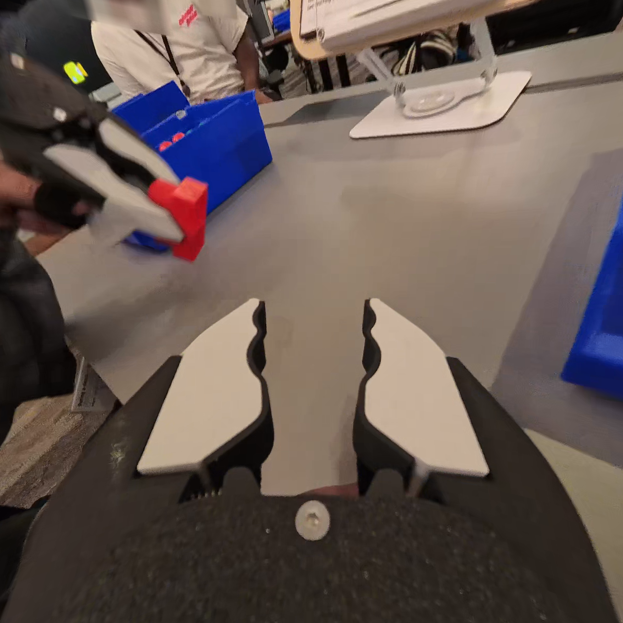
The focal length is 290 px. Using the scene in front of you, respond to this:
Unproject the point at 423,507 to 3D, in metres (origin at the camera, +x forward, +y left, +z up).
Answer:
(0.049, -0.020, -0.035)

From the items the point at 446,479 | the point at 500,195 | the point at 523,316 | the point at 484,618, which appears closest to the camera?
the point at 484,618

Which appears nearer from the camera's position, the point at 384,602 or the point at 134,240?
the point at 384,602

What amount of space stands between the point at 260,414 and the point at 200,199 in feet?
0.72

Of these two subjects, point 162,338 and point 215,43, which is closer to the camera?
point 162,338

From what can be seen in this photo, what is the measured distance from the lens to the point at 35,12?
2.70m

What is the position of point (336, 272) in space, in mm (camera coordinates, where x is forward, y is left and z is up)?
(277, -24, 37)

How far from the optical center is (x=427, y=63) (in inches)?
70.42

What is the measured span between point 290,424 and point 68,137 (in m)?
0.27

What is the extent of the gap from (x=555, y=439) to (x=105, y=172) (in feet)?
1.07

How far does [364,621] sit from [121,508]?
0.05m

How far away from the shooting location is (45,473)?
1153 millimetres

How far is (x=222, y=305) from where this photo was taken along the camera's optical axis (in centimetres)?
30.2

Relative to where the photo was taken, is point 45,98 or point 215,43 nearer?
point 45,98

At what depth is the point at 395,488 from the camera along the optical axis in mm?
55

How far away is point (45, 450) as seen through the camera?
4.072 feet

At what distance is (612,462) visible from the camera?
0.413ft

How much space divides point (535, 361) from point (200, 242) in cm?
27.3

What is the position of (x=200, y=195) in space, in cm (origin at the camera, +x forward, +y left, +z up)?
(23.7, 9.0, 9.3)

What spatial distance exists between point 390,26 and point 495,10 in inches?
4.06

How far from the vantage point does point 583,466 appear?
12.8 centimetres

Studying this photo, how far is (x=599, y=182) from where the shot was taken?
9.48 inches

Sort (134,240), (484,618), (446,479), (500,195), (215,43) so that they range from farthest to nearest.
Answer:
(215,43), (134,240), (500,195), (446,479), (484,618)
